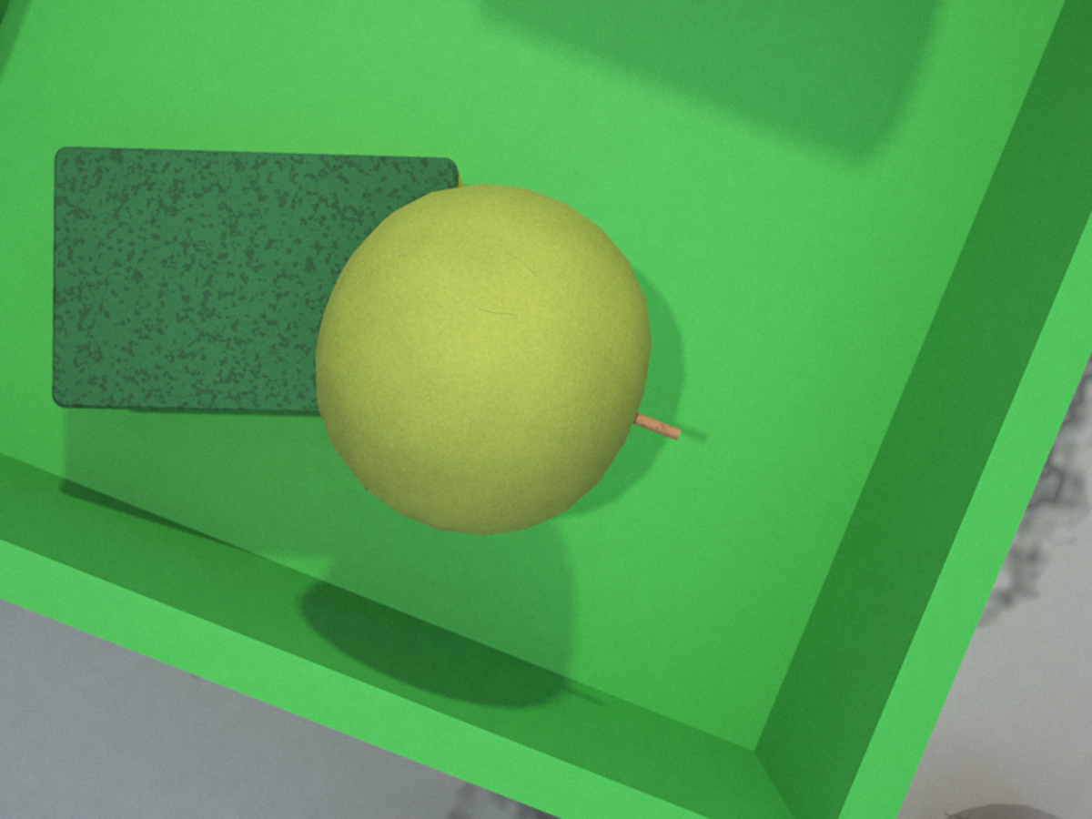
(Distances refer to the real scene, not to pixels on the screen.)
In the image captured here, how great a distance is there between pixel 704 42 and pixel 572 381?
150mm

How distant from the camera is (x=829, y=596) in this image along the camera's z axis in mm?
310

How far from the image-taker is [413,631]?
30.1cm

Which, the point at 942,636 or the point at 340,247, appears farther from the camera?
the point at 340,247

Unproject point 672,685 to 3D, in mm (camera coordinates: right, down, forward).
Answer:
(37, 80, 319)

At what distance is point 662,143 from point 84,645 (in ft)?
0.72

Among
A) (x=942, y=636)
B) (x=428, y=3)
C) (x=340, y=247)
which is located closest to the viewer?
(x=942, y=636)

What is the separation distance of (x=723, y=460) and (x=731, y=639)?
0.05m

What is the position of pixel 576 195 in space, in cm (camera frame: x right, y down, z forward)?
(0.9, -6.1, 31.3)

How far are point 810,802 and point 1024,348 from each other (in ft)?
0.39

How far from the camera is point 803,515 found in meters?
0.32

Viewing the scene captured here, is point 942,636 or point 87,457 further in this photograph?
point 87,457

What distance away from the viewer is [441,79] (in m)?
0.31

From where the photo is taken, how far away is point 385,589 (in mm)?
316

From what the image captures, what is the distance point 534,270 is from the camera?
20.7cm

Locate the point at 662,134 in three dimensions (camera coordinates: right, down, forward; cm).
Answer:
(3.3, -7.8, 31.3)

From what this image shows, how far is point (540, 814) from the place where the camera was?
323mm

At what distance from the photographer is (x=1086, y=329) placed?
0.24 m

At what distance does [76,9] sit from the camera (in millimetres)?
309

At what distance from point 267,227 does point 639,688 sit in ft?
0.54

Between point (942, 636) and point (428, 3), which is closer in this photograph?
point (942, 636)

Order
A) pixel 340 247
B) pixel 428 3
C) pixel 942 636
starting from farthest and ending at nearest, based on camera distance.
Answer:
pixel 428 3, pixel 340 247, pixel 942 636
